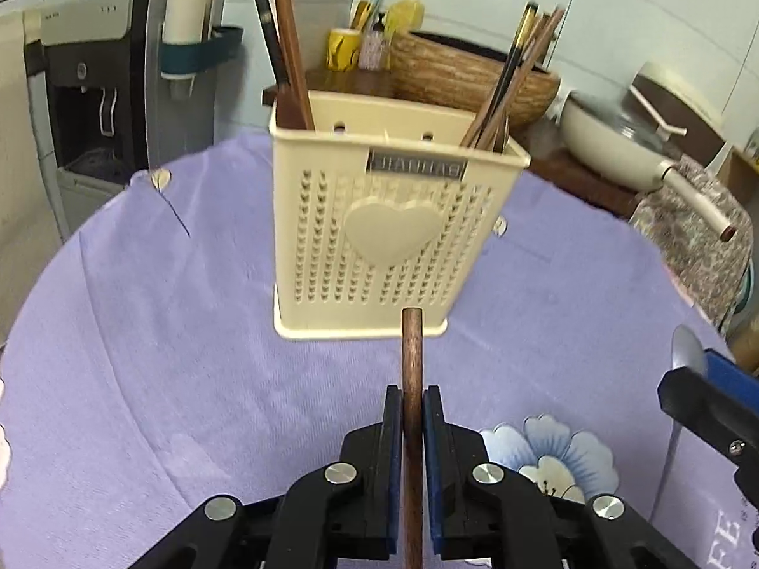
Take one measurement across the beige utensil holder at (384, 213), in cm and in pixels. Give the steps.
Real span ≈ 13.0 cm
Edge pixels: (274, 216), (499, 211)
Span in pixels = √((499 - 274)² + (216 - 211)²) = 225 px
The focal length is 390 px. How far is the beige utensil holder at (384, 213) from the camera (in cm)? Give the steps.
Distance = focal length × real span / span in pixels = 390 × 13.0 / 225 = 22.5 cm
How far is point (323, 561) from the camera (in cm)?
5.6
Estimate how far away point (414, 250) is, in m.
0.236
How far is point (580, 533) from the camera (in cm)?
6.3
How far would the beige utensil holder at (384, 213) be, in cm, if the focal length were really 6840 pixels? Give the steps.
Distance = focal length × real span / span in pixels = 6840 × 13.0 / 225 = 395.2 cm
